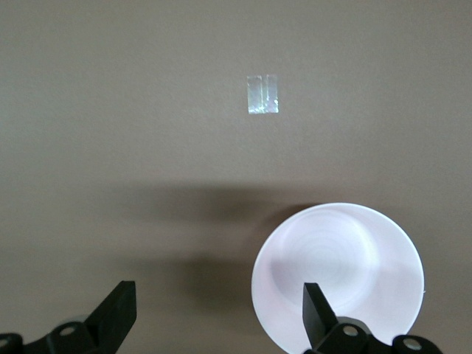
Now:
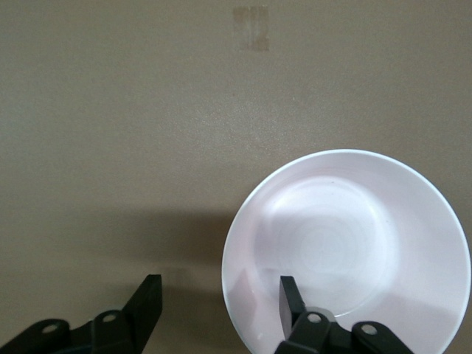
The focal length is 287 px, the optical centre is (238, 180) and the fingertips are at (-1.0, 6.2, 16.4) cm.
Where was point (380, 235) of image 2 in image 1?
[365, 250]
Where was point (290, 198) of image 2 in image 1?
[297, 225]
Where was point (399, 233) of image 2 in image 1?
[378, 249]
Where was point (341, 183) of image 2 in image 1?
[335, 214]
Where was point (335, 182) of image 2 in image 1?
[331, 213]
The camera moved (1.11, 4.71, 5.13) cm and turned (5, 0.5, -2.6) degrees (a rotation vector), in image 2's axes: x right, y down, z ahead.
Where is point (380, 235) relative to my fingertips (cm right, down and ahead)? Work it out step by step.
Same point in image 1: (365, 250)
Lens distortion: small
Without the rotation = (365, 250) rotated by (-5, -0.5, 2.6) degrees = (361, 283)
Parallax in y = 283 - 235 = 48 px
Pixels from centre = 283 - 180 = 103 px
Depth = (focal length × move down - pixels from centre × move ahead) / parallax = (287 × 4.71 - 103 × 5.13) / 48 = (1351.77 - 528.39) / 48 = 823.38 / 48 = 17.2 cm
Right of the camera = (x - centre x) × depth / focal length = (380 - 238) × 17.2 / 287 = 8.5 cm
Down from the camera = (y - centre y) × depth / focal length = (235 - 180) × 17.2 / 287 = 3.3 cm
From the fingertips = (right, down, depth) - fingertips = (8.5, 3.3, 17.2) - (-1.0, 6.2, 16.4) = (9.5, -2.9, 0.8) cm
Between the fingers? no
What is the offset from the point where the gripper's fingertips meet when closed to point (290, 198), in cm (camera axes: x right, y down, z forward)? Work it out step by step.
Same point in image 1: (297, 225)
Lens distortion: small
Without the rotation = (297, 225) rotated by (-5, -0.5, 2.6) degrees = (293, 254)
Parallax in y = 254 - 198 = 56 px
Pixels from centre = 254 - 180 = 74 px
Depth = (focal length × move down - pixels from centre × move ahead) / parallax = (287 × 4.71 - 74 × 5.13) / 56 = (1351.77 - 379.62) / 56 = 972.15 / 56 = 17.4 cm
Right of the camera = (x - centre x) × depth / focal length = (290 - 238) × 17.4 / 287 = 3.2 cm
Down from the camera = (y - centre y) × depth / focal length = (198 - 180) × 17.4 / 287 = 1.1 cm
From the fingertips = (right, down, depth) - fingertips = (3.2, 1.1, 17.4) - (-1.0, 6.2, 16.4) = (4.2, -5.1, 1.0) cm
Between the fingers? no
